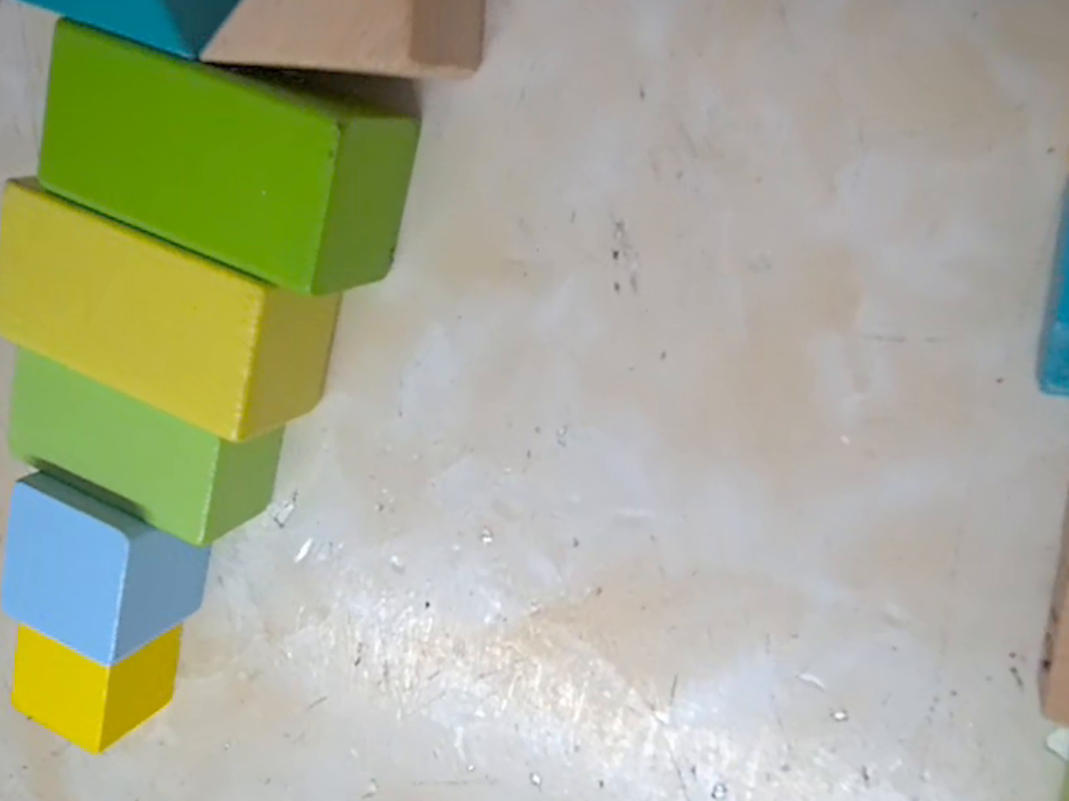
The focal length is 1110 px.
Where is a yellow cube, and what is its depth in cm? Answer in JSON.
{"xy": [165, 326], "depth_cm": 20.5}
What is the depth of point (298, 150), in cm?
18.7
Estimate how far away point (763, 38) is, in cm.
18.4
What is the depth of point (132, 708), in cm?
24.8
